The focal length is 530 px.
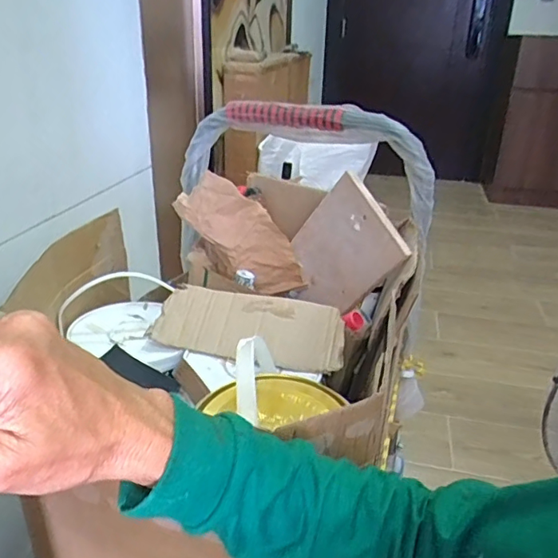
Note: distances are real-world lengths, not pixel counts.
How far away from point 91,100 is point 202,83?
39.1 cm

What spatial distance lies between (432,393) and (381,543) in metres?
1.29

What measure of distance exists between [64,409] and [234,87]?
1.39 meters

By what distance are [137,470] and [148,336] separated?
410 millimetres

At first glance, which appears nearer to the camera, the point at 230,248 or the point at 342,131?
the point at 230,248

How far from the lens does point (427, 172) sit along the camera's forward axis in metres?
0.81

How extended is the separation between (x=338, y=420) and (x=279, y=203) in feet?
1.80

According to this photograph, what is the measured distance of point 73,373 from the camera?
0.25 meters

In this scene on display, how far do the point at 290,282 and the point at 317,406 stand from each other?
1.021ft

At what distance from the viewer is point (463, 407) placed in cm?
151.4

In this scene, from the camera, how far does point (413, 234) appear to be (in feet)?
2.51

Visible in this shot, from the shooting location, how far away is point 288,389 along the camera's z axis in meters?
0.53

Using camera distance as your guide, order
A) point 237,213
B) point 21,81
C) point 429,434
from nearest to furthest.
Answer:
point 237,213 → point 21,81 → point 429,434

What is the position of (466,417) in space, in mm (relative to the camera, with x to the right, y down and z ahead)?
(525, 386, 1477)

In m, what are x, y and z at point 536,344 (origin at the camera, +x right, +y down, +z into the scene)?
(0.910, 0.231, 1.865)

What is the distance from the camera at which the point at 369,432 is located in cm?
40.8

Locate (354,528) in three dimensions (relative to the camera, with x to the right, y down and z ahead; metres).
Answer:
(0.047, 0.156, 0.329)

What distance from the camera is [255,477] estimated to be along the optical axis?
29.5 cm

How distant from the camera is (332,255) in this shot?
0.78 m

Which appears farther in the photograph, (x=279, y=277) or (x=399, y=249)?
(x=279, y=277)

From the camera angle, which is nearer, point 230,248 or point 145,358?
point 145,358

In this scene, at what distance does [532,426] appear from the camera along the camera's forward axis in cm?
144.1

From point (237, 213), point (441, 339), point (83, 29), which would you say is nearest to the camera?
point (237, 213)
